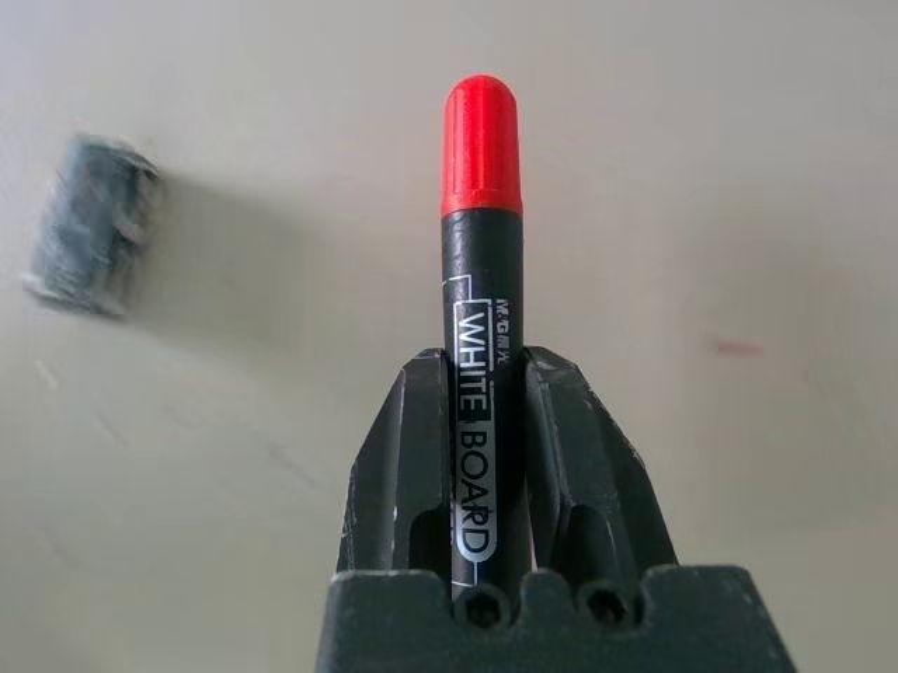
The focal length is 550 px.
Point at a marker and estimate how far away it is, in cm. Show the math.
Position in the image: (481, 209)
Endpoints: (445, 339), (521, 337)
Size in the image = √((521 − 445)² + (339 − 337)²) = 76 px
Actual size ≈ 1.5 cm
Depth = focal length × actual size ÷ size in the image = 550 × 1.5 ÷ 76 = 10.9 cm
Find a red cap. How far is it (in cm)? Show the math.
Position in the image: (481, 174)
Endpoints: (476, 76), (481, 206)
Size in the image = √((481 − 476)² + (206 − 76)²) = 130 px
Actual size ≈ 2.7 cm
Depth = focal length × actual size ÷ size in the image = 550 × 2.7 ÷ 130 = 11.4 cm
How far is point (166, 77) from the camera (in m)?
0.159
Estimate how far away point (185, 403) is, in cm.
14.8
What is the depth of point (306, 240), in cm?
15.2
